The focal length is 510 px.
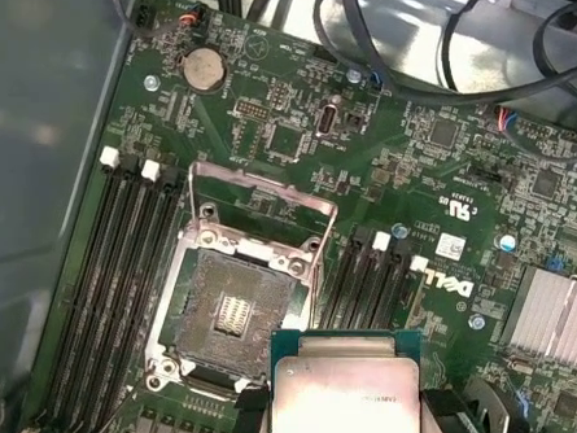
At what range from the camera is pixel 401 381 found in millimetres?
144

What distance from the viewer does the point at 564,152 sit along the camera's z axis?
0.831 ft

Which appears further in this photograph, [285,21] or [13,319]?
[285,21]

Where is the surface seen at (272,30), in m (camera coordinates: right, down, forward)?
(-0.008, -0.093, 0.256)

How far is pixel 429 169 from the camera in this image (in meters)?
0.258

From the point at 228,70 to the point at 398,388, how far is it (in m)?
0.178

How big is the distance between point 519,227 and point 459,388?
90 mm

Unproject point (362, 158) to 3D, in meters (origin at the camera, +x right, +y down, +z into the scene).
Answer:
(0.038, -0.029, 0.259)

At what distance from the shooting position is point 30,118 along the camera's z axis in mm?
202

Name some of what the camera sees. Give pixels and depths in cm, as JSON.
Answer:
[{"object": "motherboard", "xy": [475, 167], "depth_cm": 24.8}]

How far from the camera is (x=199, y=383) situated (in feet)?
0.887

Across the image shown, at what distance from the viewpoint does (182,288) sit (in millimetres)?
267

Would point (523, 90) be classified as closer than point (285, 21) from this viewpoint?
Yes

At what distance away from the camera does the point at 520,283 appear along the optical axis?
25.8cm

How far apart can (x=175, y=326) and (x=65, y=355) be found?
0.059 m

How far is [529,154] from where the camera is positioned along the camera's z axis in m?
0.254

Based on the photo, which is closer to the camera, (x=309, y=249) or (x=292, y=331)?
(x=292, y=331)

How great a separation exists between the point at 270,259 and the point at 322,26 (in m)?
0.121
